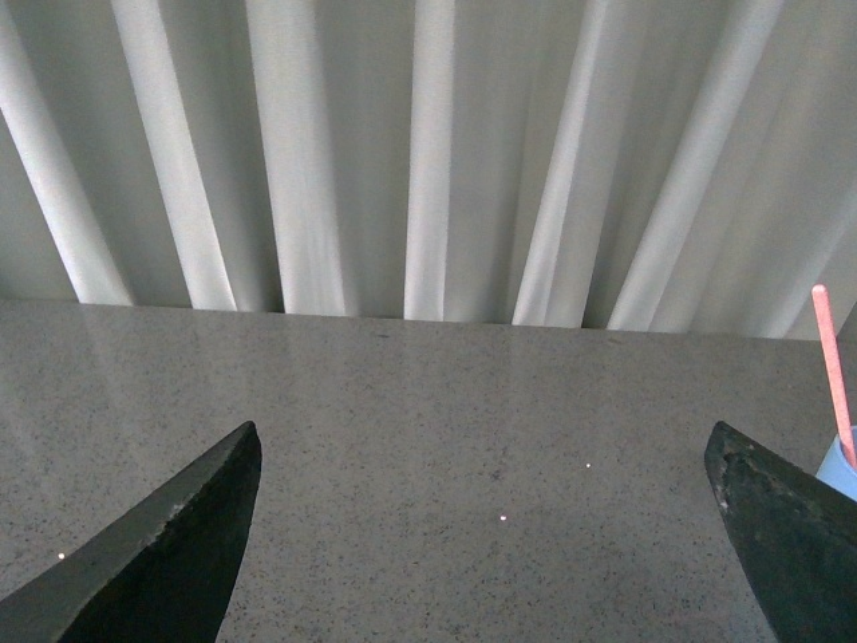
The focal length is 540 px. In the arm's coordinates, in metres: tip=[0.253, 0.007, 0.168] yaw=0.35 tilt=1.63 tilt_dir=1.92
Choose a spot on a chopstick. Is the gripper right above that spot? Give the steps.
Chopstick: pixel (830, 362)
Where the gripper would land: below the picture
Gap right in the picture: about 0.224 m
Gap up in the picture: about 0.179 m
Picture right, in the arm's axes = (cos(yaw), sin(yaw)) = (cos(0.35), sin(0.35)) = (0.939, 0.343)
Picture up, in the arm's axes = (-sin(yaw), cos(yaw)) = (-0.343, 0.939)
Move = gap right * picture right + gap up * picture up = 0.224 * (0.939, 0.343) + 0.179 * (-0.343, 0.939) = (0.149, 0.245) m
Target = tip + move = (0.253, 0.007) + (0.149, 0.245) = (0.402, 0.252) m
Distance to move = sqrt(0.149^2 + 0.245^2) = 0.287 m
Lined up (within 0.02 m)? 0.287 >= 0.02, so no
